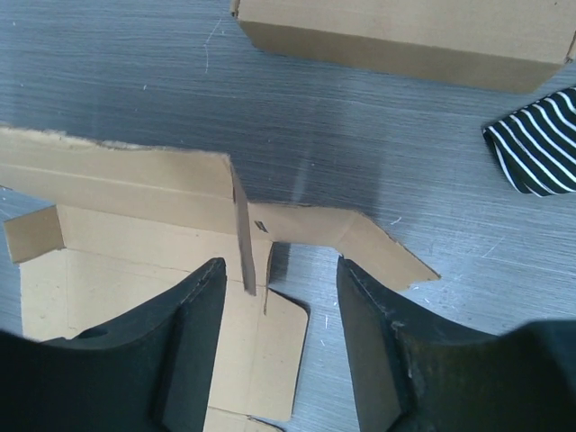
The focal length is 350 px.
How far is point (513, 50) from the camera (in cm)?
25.1
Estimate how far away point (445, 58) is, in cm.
27.6
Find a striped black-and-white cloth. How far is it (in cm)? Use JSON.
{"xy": [533, 141], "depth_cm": 29.8}
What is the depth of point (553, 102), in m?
0.293
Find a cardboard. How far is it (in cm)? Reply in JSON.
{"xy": [507, 45], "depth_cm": 25.1}
